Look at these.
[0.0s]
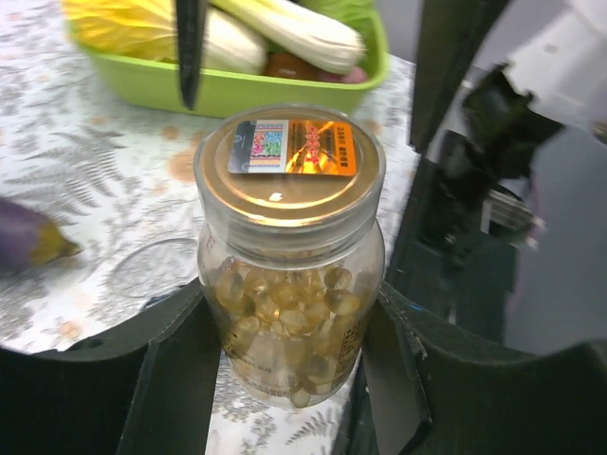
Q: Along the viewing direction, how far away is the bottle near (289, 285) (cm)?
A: Maybe 7.9 centimeters.
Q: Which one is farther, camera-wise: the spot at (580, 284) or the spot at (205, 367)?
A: The farther one is the spot at (580, 284).
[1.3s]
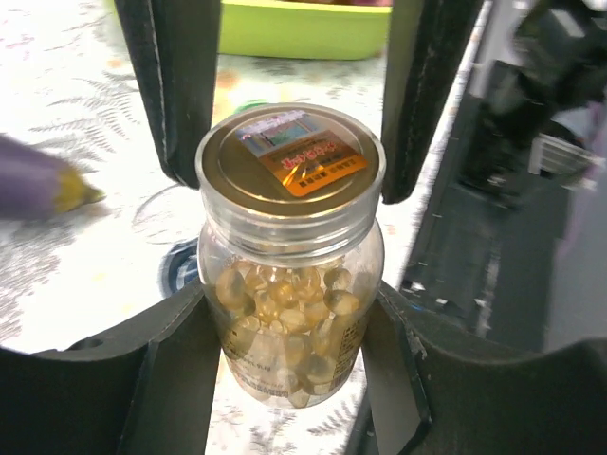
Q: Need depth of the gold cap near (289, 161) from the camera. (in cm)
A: It's about 7.4 centimeters away.
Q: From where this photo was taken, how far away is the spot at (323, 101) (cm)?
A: Estimated at 40.1 centimeters.
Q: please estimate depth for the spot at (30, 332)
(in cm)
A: Roughly 27.3 centimeters from the viewpoint.
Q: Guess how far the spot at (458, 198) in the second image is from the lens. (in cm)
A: 36.6 centimeters.
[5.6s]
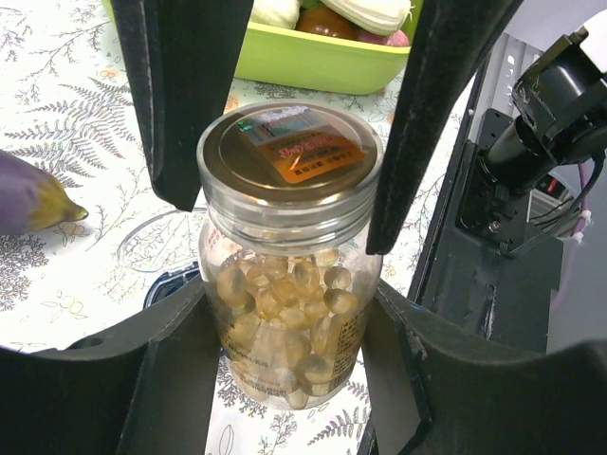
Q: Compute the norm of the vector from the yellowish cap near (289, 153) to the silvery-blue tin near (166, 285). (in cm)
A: The distance is about 22.2 centimeters.
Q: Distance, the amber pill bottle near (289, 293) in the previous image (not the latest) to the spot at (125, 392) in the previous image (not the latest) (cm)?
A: Best guess: 3.7 centimeters.
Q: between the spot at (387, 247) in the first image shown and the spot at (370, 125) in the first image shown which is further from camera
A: The spot at (370, 125) in the first image shown, it's more distant.
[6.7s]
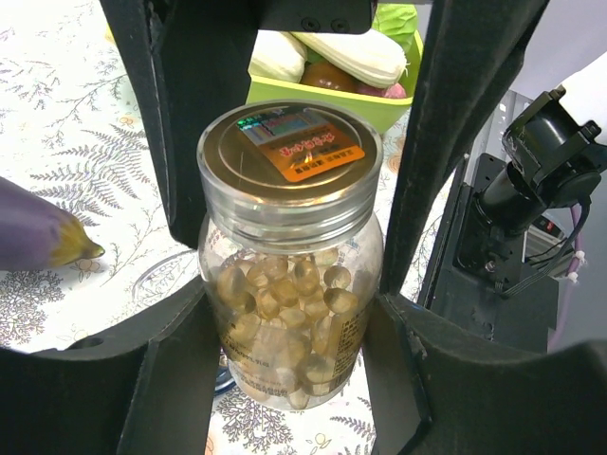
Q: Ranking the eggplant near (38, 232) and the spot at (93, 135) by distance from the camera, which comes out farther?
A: The spot at (93, 135) sits farther back.
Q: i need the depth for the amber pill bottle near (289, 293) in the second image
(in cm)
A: 8.4 centimeters or so.
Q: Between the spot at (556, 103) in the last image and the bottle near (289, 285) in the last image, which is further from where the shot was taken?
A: I think the spot at (556, 103) in the last image.
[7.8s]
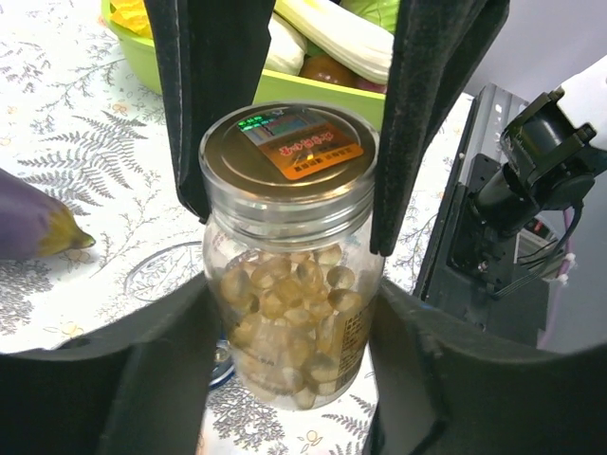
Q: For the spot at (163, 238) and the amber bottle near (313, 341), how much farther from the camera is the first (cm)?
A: 22.7 centimeters more distance.
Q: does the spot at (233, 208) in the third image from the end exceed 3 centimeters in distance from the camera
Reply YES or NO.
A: YES
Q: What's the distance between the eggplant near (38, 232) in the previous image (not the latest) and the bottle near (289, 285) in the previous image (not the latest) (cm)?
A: Straight line: 25.7 centimeters.
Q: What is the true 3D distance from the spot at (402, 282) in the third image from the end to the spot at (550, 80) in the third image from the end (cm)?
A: About 20.6 centimeters apart.
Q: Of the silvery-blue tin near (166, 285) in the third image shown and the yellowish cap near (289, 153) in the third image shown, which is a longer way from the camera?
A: It would be the silvery-blue tin.
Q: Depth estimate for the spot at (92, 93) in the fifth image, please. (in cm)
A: About 39.4 centimeters from the camera.
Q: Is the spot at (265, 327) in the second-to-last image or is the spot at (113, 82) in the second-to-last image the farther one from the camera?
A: The spot at (113, 82) in the second-to-last image is farther.
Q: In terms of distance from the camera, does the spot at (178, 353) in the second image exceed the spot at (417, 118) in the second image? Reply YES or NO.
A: YES
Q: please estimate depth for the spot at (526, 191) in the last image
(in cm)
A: Close to 35.2 centimeters.
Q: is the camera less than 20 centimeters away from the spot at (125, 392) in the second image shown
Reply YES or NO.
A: YES
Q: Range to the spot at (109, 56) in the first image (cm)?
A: Around 35.6 centimeters.
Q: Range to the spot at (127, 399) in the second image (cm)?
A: Roughly 6.2 centimeters from the viewpoint.
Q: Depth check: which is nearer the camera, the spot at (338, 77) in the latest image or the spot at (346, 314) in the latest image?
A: It's the spot at (346, 314) in the latest image.
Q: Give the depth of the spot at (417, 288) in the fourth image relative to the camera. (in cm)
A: Roughly 36.0 centimeters.
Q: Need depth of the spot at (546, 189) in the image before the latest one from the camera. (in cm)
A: I'd say 33.9 centimeters.
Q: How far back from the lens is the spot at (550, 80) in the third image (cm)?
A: Close to 30.2 centimeters.
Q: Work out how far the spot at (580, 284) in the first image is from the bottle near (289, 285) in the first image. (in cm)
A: Around 47.2 centimeters, point to point.
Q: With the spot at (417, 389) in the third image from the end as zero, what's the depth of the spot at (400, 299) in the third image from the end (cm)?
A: The gap is 3.4 centimeters.
